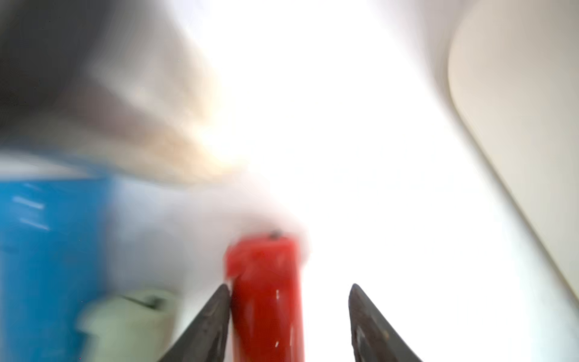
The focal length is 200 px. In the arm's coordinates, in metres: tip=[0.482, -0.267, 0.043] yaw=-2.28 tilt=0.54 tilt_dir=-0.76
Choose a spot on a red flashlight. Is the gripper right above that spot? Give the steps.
Red flashlight: pixel (266, 298)
Going straight down, the gripper lands at: (288, 291)
Offset right in the picture ≈ -0.010 m
Offset up in the picture ≈ 0.002 m
Picture right, in the arm's axes = (cos(yaw), sin(yaw)) = (cos(-2.28), sin(-2.28)) = (-0.651, -0.759)
Picture up, in the arm's axes = (-sin(yaw), cos(yaw)) = (0.759, -0.651)
Move = offset right · picture right + offset up · picture up = -0.010 · (-0.651, -0.759) + 0.002 · (0.759, -0.651) = (0.008, 0.006) m
Target = tip + move = (0.482, -0.267) + (0.008, 0.006) = (0.490, -0.261) m
Length of the move = √(0.008² + 0.006²) = 0.010 m
Lined up (within 0.02 m)? 0.010 < 0.02, so yes
